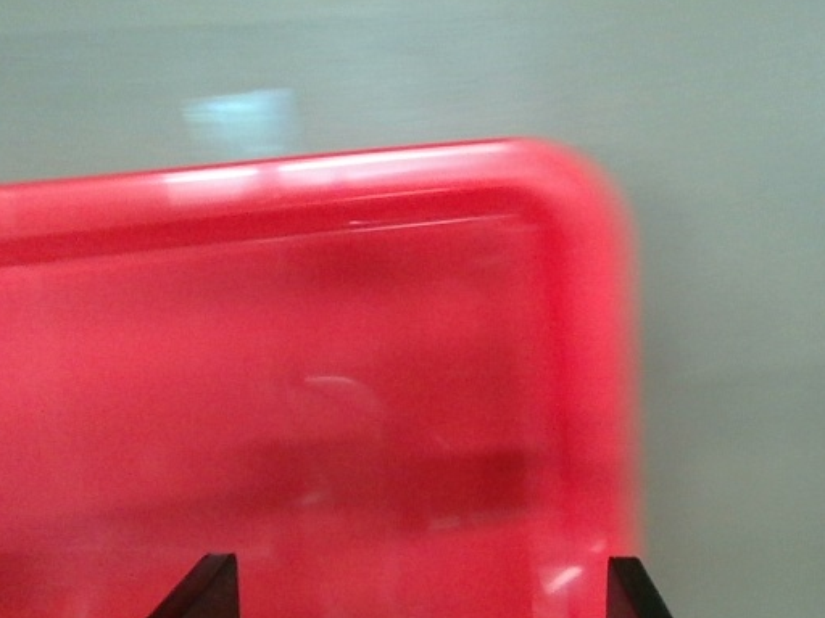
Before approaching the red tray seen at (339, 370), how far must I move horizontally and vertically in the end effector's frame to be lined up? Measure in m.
Left: 0.033 m, up: 0.045 m.
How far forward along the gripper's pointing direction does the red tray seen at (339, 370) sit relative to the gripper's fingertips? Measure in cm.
About 5.7 cm.
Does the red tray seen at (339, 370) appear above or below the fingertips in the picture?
Above.
